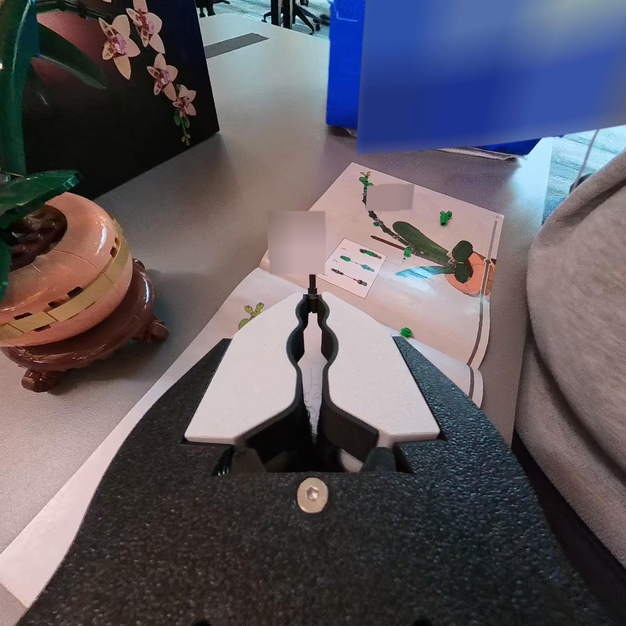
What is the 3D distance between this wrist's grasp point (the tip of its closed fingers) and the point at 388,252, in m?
0.119

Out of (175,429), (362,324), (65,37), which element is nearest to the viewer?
(175,429)

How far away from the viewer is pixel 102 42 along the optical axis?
0.634ft

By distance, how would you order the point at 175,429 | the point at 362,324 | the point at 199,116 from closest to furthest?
1. the point at 175,429
2. the point at 362,324
3. the point at 199,116

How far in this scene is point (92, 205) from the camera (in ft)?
0.435

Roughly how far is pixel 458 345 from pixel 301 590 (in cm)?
18.2

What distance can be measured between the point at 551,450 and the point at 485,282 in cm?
12.6

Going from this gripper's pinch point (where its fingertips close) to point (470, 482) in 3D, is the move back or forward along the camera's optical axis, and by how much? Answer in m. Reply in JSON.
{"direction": "back", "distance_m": 0.089}

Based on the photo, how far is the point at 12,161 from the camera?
104mm

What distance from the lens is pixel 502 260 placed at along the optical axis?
0.784 ft

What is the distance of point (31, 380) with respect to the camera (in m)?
0.137

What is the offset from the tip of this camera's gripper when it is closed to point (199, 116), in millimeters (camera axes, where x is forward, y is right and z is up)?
(143, -124, 207)

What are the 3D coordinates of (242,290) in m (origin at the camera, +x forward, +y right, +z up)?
(0.196, -0.053, 0.017)

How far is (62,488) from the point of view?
0.126m

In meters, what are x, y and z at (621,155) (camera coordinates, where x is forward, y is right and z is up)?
(0.169, 0.198, 0.101)

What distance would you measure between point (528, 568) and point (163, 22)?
1.212 feet

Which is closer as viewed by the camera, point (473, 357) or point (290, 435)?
point (290, 435)

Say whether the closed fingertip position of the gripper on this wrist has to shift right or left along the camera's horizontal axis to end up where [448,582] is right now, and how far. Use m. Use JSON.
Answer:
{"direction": "right", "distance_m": 0.020}

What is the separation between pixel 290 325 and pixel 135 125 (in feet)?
0.881

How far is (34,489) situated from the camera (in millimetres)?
125

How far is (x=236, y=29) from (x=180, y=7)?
0.490 metres

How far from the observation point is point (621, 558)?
0.147 meters

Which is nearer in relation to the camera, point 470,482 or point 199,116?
point 470,482

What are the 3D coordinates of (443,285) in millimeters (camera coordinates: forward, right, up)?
(216, 108, 22)

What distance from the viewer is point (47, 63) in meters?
0.176

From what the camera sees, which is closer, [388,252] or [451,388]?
[451,388]

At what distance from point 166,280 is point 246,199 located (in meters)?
0.114
